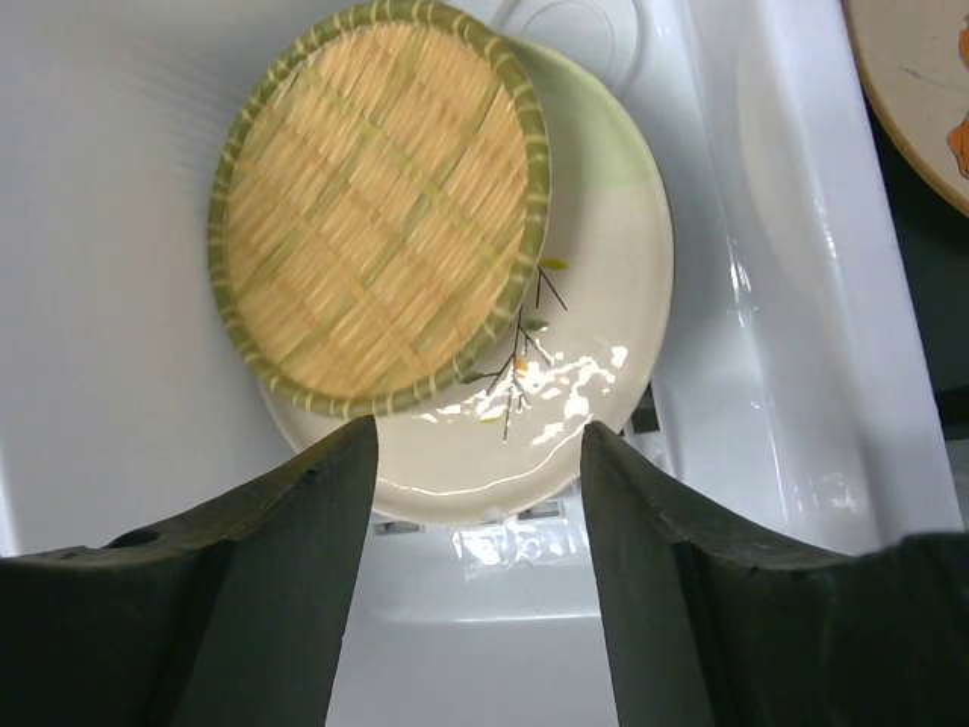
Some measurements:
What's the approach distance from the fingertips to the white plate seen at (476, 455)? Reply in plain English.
Along the gripper's pointing direction, the white plate seen at (476, 455) lies ahead of the fingertips by 0.049 meters.
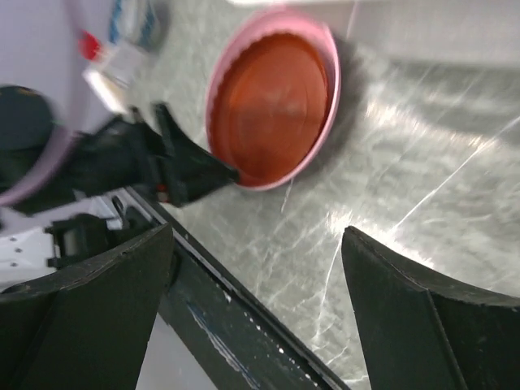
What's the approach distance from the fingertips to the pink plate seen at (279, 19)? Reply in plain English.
Along the gripper's pointing direction, the pink plate seen at (279, 19) lies ahead of the fingertips by 0.292 meters.
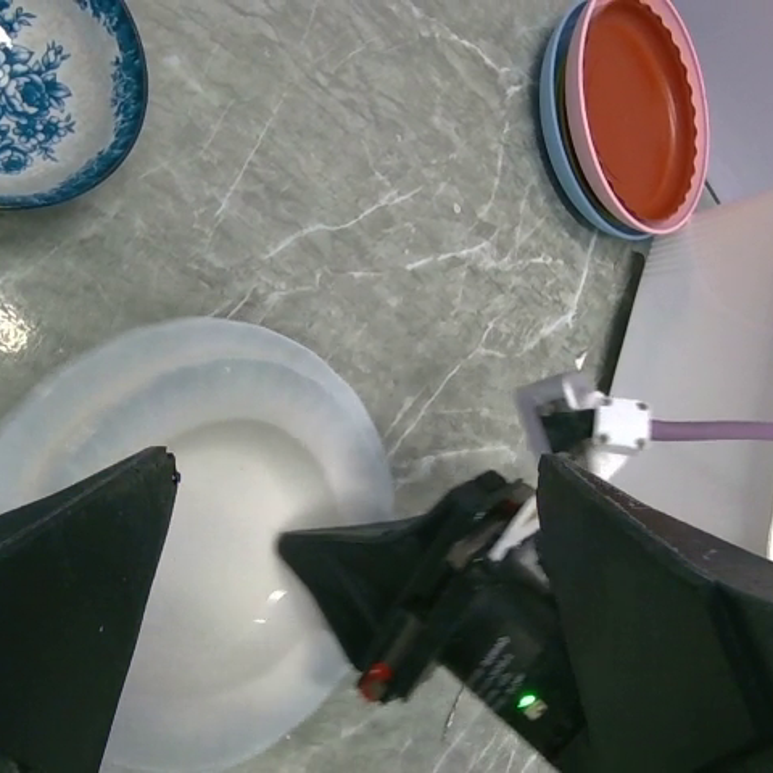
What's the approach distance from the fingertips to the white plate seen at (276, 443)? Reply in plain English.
Along the gripper's pointing direction, the white plate seen at (276, 443) lies ahead of the fingertips by 0.102 meters.
